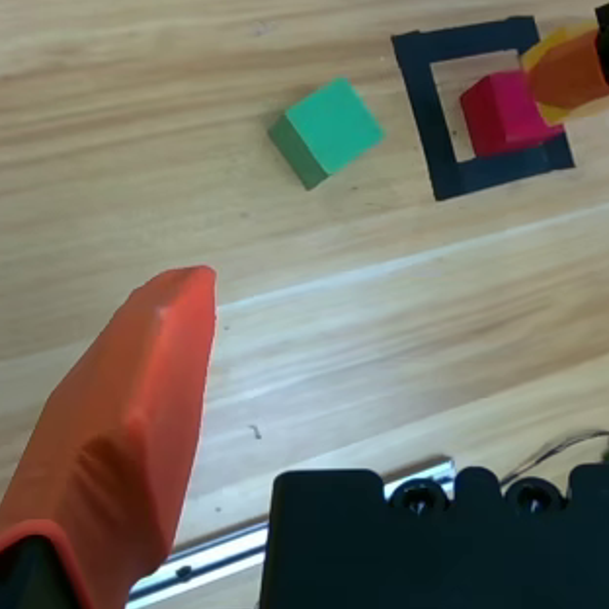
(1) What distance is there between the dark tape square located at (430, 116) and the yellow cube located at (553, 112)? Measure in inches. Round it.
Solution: 3in.
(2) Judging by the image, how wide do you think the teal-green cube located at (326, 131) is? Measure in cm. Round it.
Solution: 5cm.
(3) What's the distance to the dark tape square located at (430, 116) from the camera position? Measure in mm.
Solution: 462mm.
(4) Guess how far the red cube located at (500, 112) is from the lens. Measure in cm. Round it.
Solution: 43cm.
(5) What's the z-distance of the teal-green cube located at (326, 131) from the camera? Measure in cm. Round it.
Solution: 40cm.
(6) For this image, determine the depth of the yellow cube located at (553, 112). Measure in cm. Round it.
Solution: 40cm.
